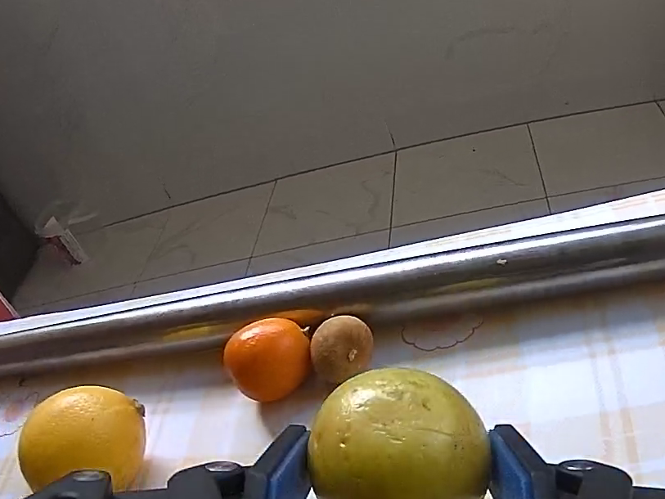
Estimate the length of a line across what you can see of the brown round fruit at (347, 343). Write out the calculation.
Physical size ≈ 2.9 cm
Edges: (312, 363), (371, 331)
Size in pixels = √((371 - 312)² + (363 - 331)²) = 67 px
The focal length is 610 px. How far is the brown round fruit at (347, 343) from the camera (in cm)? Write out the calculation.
Depth = focal length × physical size / size in pixels = 610 × 2.9 / 67 = 26.4 cm
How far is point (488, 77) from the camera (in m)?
1.22
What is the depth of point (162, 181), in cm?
144.4
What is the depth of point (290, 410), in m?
0.26
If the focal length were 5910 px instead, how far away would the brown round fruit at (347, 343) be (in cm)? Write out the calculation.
Depth = focal length × physical size / size in pixels = 5910 × 2.9 / 67 = 255.8 cm
